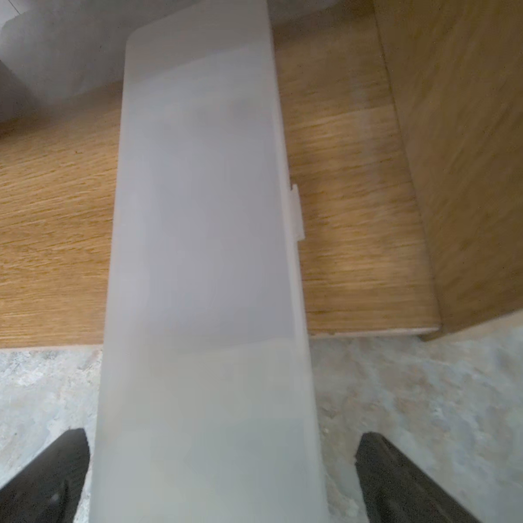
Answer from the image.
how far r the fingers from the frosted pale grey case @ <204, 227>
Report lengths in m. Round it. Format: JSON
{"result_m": 0.07}
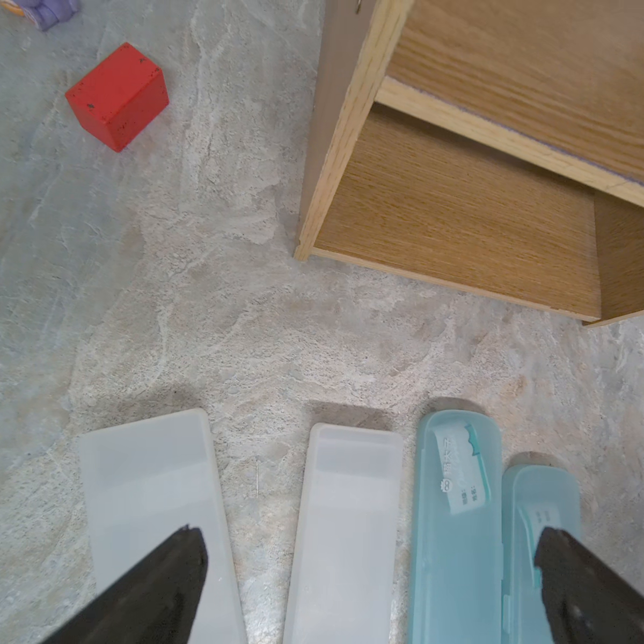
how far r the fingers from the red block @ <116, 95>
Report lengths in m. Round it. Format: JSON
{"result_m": 0.30}
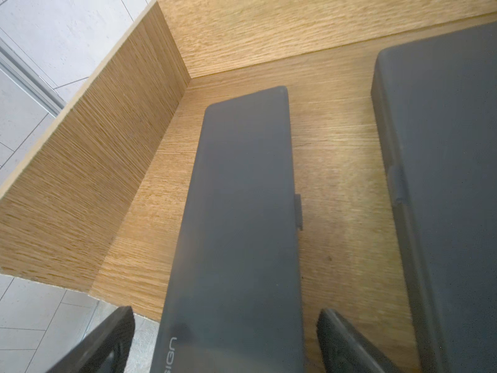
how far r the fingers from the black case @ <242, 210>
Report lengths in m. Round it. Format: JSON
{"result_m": 0.05}
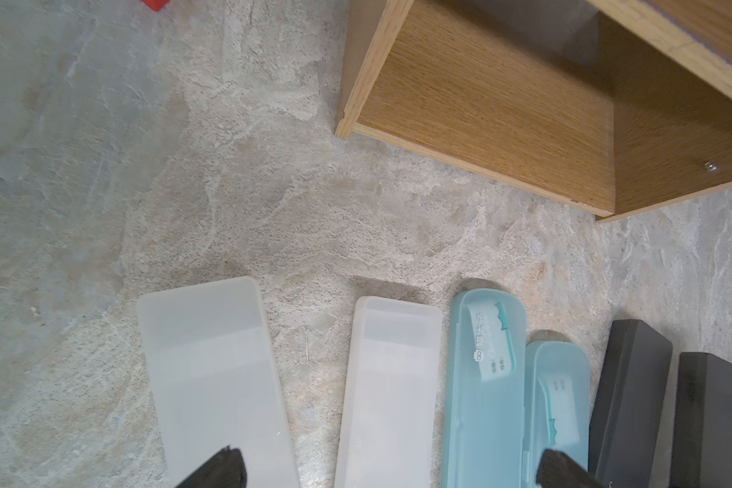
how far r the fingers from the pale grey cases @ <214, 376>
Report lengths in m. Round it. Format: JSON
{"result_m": 0.15}
